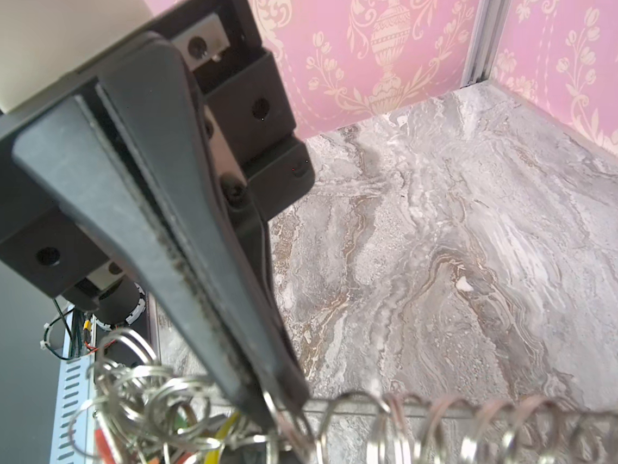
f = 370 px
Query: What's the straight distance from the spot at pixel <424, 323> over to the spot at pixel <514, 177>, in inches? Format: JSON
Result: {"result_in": 11.6}
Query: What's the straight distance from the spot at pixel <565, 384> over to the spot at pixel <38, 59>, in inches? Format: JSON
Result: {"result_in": 19.2}
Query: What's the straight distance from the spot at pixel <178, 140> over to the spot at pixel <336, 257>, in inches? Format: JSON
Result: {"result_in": 17.9}
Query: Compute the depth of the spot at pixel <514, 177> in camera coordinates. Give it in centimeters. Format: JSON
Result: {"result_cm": 60.6}
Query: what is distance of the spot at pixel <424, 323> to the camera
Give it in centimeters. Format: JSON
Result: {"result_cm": 45.2}
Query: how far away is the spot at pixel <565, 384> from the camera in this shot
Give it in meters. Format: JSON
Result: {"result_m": 0.400}
